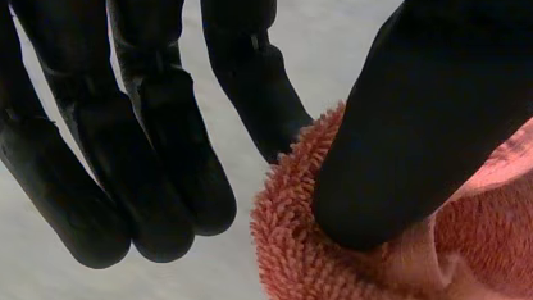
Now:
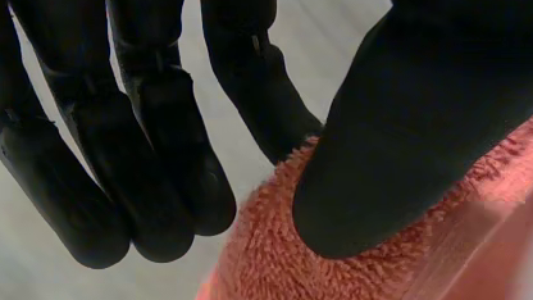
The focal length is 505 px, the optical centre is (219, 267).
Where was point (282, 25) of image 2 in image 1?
hidden
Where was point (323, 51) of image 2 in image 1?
hidden
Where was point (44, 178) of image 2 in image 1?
on the gripper
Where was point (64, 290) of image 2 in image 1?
out of view
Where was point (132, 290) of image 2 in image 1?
out of view
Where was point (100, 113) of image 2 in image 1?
on the gripper
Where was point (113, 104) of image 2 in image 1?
on the gripper
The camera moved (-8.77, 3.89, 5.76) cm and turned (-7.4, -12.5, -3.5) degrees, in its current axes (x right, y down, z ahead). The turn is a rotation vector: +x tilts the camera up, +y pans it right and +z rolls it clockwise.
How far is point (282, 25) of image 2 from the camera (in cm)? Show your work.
In image 1: hidden, so can't triangulate
Depth by eye: about 54.1 cm
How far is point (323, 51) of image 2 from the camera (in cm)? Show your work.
In image 1: hidden, so can't triangulate
Depth by eye: about 55.3 cm
